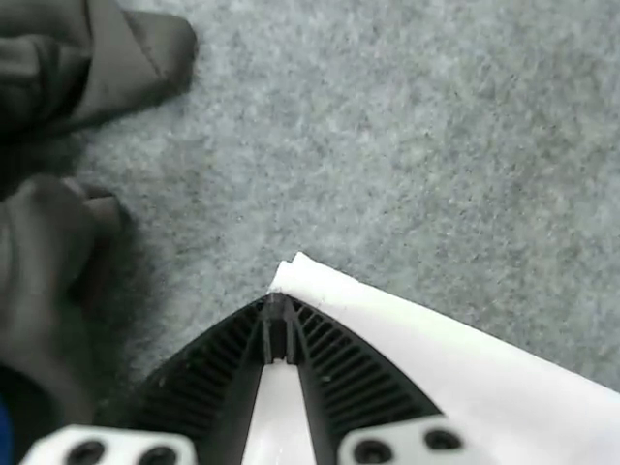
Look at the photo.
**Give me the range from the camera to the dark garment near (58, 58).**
The z-distance from the camera to the dark garment near (58, 58) is 10 cm.

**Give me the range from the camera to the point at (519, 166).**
The z-distance from the camera to the point at (519, 166) is 13 cm.

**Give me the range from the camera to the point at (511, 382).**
The z-distance from the camera to the point at (511, 382) is 13 cm.

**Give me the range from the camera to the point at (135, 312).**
The z-distance from the camera to the point at (135, 312) is 12 cm.

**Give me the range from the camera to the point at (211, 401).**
The z-distance from the camera to the point at (211, 401) is 9 cm.

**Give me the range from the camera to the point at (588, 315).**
The z-distance from the camera to the point at (588, 315) is 13 cm.

